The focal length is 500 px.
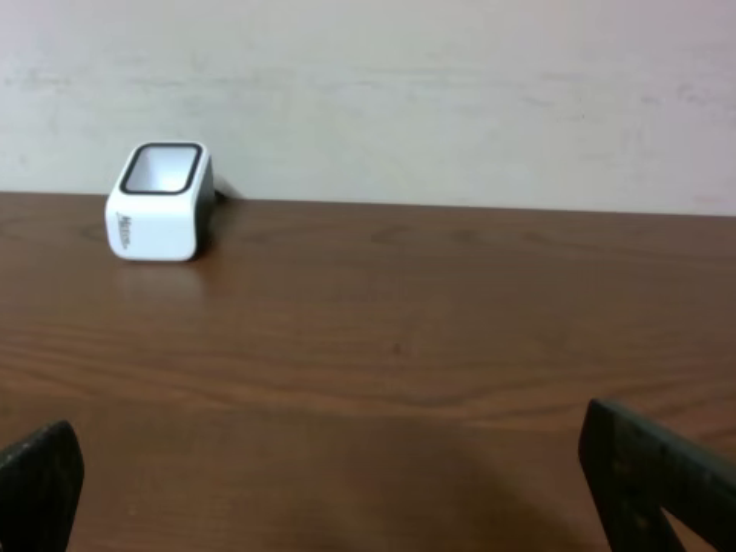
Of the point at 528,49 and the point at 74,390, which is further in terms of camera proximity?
the point at 528,49

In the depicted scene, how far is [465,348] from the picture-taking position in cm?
37.5

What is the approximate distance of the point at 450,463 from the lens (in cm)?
28.9

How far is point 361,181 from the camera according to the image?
0.583 m

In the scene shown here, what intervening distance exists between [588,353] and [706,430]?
0.082 meters

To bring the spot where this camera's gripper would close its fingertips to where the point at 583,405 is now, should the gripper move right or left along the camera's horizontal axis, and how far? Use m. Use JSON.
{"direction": "right", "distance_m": 0.147}

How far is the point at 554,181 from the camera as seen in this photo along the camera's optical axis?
576 mm

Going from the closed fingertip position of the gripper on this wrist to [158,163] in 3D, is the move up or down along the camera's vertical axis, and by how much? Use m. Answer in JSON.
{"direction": "up", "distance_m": 0.149}

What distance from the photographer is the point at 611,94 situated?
0.526 metres

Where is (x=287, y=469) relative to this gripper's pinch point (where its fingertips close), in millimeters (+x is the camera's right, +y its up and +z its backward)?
(-36, -75, -184)

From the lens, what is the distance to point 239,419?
0.308 meters

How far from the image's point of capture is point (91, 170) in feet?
1.918

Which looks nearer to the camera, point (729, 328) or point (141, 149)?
point (729, 328)

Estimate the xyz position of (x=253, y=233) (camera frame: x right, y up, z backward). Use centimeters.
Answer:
(-12.3, 4.5, -52.2)

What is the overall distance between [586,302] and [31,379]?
0.433m

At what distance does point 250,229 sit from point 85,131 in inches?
9.60

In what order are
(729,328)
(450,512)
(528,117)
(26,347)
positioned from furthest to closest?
(528,117) > (729,328) > (26,347) > (450,512)

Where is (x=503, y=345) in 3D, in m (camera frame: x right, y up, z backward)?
(0.099, -0.052, -0.381)

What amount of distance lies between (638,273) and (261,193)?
1.329ft

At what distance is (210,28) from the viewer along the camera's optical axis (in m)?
0.502

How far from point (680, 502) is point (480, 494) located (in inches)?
8.53

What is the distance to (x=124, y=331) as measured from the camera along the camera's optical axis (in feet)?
1.228

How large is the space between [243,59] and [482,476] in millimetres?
457

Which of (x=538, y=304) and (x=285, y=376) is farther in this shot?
(x=538, y=304)

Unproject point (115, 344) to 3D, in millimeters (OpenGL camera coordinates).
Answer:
(-192, -52, -361)

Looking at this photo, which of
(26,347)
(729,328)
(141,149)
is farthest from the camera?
(141,149)

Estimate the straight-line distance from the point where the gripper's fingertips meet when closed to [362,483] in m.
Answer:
0.196
